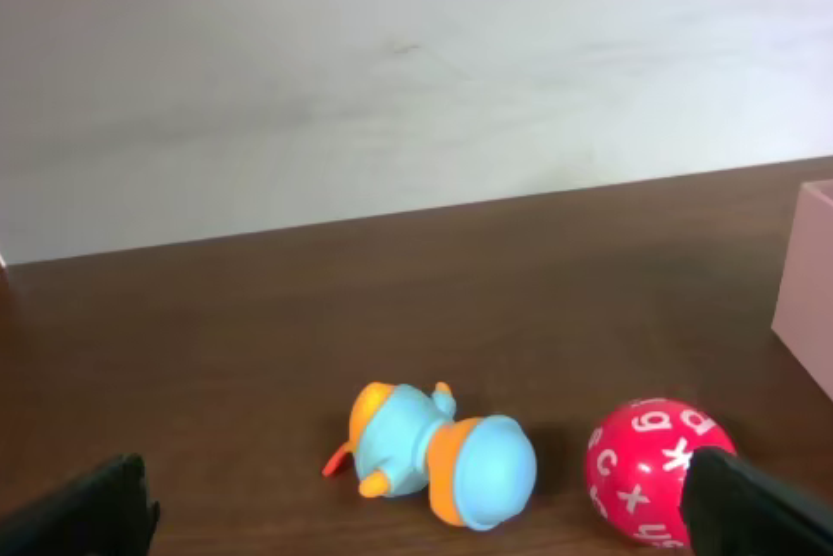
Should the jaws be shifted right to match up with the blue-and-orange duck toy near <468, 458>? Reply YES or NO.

YES

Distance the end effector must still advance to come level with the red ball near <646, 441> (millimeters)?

113mm

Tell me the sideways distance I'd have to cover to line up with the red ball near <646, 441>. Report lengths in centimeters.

right by 9.5cm

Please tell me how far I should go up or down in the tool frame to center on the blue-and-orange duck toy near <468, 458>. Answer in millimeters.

down by 111mm

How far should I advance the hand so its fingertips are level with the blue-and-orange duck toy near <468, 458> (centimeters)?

12.1cm

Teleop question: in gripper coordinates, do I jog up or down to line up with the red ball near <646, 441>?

down

